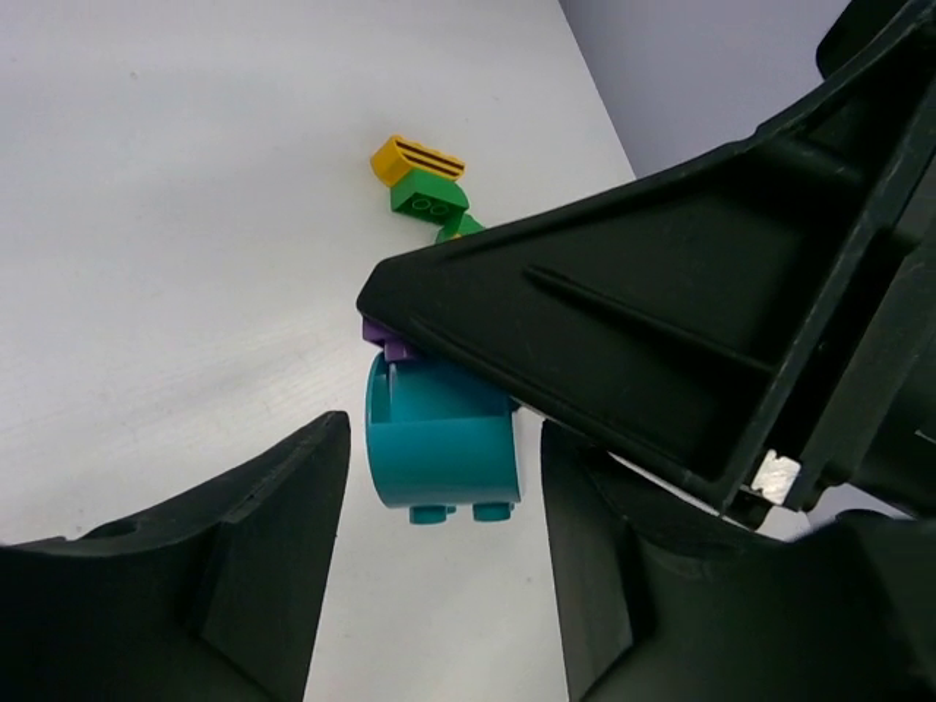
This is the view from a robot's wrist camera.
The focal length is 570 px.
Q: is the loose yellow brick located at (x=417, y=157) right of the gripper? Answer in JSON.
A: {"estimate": false}
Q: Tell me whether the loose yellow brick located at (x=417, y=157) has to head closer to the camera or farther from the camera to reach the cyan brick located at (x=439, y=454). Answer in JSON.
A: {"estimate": "closer"}
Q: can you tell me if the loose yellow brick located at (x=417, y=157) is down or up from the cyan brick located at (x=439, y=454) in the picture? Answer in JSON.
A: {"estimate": "up"}
